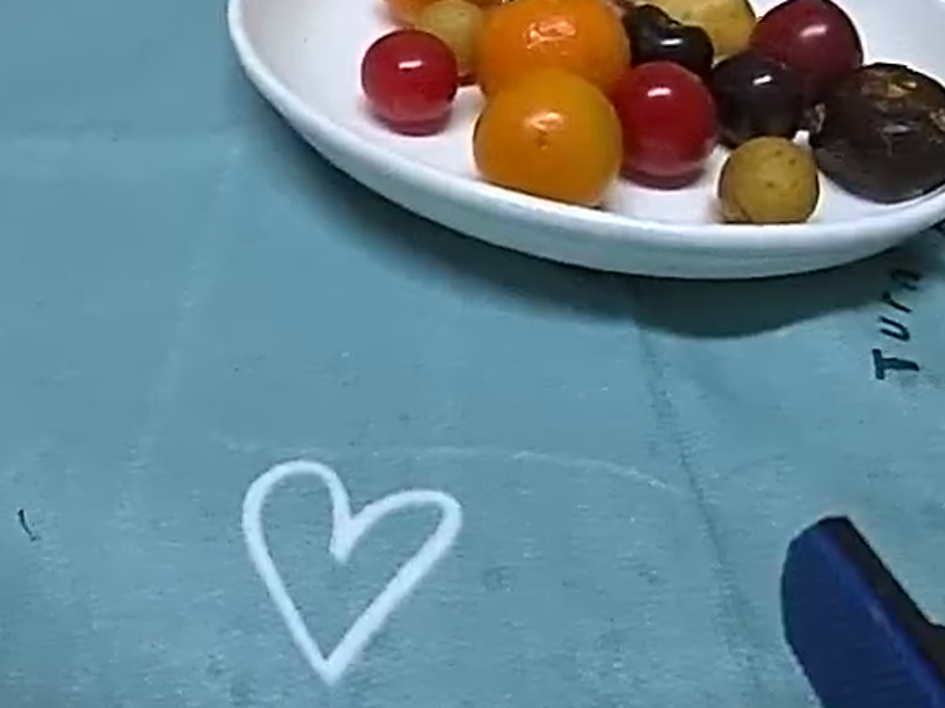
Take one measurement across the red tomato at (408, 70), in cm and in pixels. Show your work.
Physical size ≈ 2.9 cm
Edges: (408, 30), (408, 131)
Size in the image = 131 - 30 = 101 px
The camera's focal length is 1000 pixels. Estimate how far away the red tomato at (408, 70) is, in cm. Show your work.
Depth = focal length · physical size / size in the image = 1000 · 2.9 / 101 = 28.7 cm
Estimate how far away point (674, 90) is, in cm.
26.2
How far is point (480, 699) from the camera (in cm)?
16.2
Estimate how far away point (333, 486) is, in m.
0.20
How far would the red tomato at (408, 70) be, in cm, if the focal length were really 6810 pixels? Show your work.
Depth = focal length · physical size / size in the image = 6810 · 2.9 / 101 = 195.5 cm
